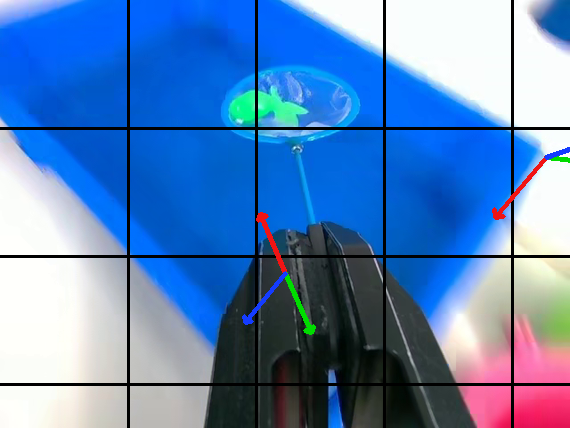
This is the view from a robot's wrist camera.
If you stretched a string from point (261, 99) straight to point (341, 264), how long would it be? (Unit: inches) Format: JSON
{"value_in": 6.6}

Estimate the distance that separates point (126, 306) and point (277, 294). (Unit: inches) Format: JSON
{"value_in": 7.0}

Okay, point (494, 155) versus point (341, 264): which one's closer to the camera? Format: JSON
{"value": "point (341, 264)"}

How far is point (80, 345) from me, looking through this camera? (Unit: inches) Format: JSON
{"value_in": 7.8}

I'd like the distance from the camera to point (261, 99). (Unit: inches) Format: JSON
{"value_in": 8.4}

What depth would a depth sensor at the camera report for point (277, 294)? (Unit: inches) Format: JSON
{"value_in": 2.5}

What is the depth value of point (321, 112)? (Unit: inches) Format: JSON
{"value_in": 8.4}

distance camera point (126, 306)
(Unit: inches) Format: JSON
{"value_in": 8.1}

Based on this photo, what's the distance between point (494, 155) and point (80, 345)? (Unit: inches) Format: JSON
{"value_in": 10.8}

